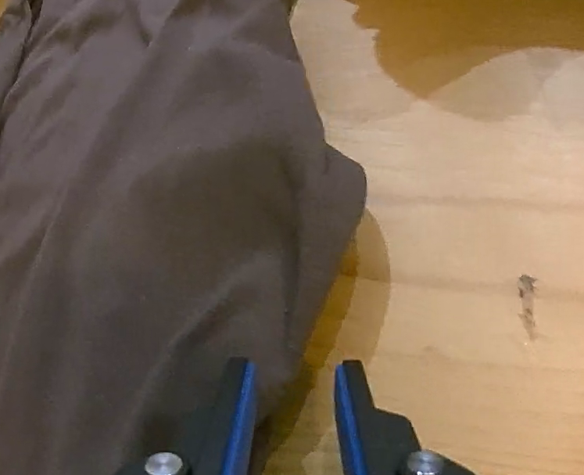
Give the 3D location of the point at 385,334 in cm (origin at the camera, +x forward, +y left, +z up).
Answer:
(14.5, -2.9, -3.0)

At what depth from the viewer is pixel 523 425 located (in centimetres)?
12.0

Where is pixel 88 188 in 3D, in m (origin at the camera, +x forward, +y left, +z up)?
(0.194, 0.087, 0.022)

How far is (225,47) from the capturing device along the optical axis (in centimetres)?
18.2

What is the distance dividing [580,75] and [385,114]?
0.079m

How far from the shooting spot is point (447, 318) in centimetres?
14.0

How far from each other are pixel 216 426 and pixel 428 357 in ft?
0.242

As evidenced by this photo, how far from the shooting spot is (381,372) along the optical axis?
5.54 inches

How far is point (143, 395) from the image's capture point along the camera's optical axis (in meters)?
0.149

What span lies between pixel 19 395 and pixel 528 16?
267 mm

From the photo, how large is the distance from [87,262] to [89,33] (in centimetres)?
17.3

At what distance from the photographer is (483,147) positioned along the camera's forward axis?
15.6 centimetres

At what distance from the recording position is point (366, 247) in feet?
0.519

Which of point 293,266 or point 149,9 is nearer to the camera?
point 293,266

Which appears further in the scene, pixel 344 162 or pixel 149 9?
pixel 149 9

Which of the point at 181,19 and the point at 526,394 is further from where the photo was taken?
the point at 181,19

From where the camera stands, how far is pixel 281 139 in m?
0.155

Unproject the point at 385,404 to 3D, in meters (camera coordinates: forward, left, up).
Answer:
(0.137, -0.028, -0.050)

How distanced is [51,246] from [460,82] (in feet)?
0.588

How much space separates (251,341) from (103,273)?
0.066 metres

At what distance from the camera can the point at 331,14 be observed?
207 millimetres
